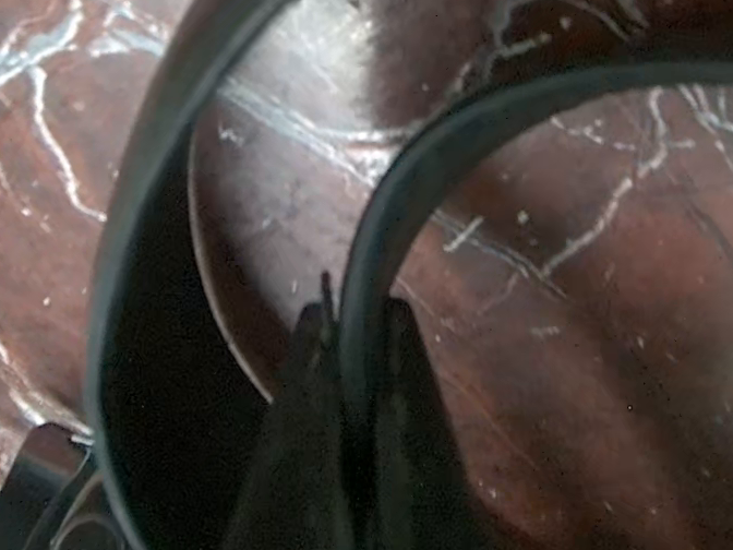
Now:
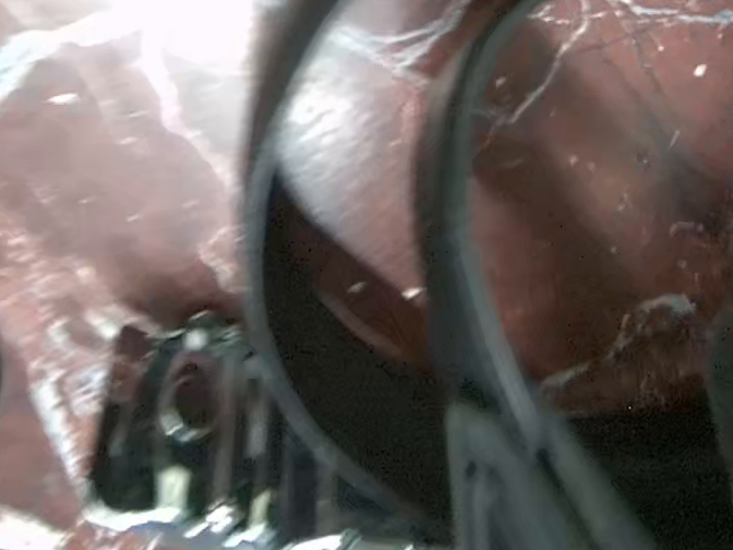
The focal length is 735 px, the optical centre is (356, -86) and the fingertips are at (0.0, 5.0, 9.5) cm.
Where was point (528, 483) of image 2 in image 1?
out of view
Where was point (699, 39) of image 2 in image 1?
out of view
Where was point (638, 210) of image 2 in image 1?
out of view
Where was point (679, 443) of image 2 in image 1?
out of view
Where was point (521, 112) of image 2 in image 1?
[557, 265]
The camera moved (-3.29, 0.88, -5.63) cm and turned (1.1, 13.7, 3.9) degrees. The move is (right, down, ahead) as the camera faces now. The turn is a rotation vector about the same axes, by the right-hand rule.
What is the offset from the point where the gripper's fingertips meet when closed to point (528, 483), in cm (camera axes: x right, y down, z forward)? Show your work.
Match in image 1: out of view, so can't triangulate
Estimated depth ≈ 12.5 cm
Right of the camera ≈ 2.9 cm
Down from the camera ≈ 9.1 cm
Offset = (right, down, depth) - fingertips = (2.9, 9.1, 12.5) - (0.0, 5.0, 9.5) = (2.9, 4.1, 3.0) cm
Would the fingertips close on that exact spot? no
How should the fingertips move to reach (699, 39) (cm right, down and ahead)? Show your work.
Match in image 1: out of view, so can't triangulate
Estimated depth ≈ 17.5 cm
Right of the camera ≈ 8.2 cm
Down from the camera ≈ 2.8 cm
Offset = (right, down, depth) - fingertips = (8.2, 2.8, 17.5) - (0.0, 5.0, 9.5) = (8.2, -2.2, 8.0) cm
Would the fingertips close on that exact spot? no
